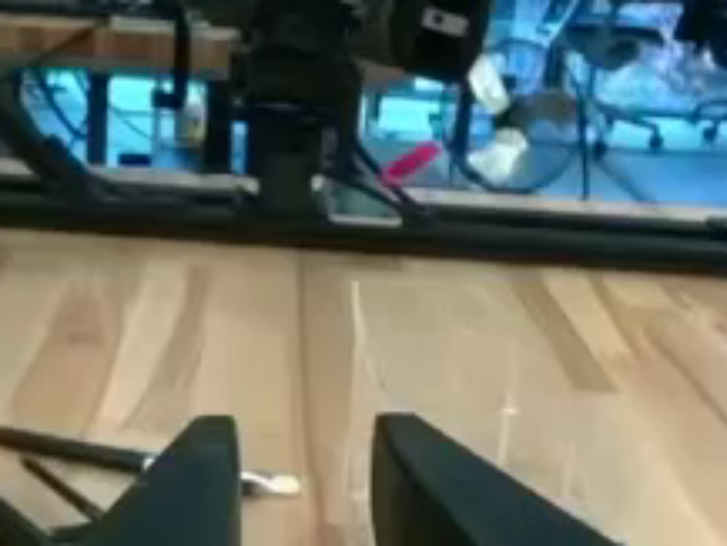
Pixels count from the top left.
Of the two, the spot at (316, 457) and the spot at (648, 175), which is closest to the camera?
Answer:
the spot at (316, 457)
The spot at (276, 293) is less than 390 mm from camera, true? Answer yes or no.
Answer:
no
ok so the spot at (209, 350) and the spot at (705, 172), which one is further away from the camera in this shot
Answer:
the spot at (705, 172)
Report the depth value at the spot at (195, 229). Measure in mm.
Answer:
755 mm
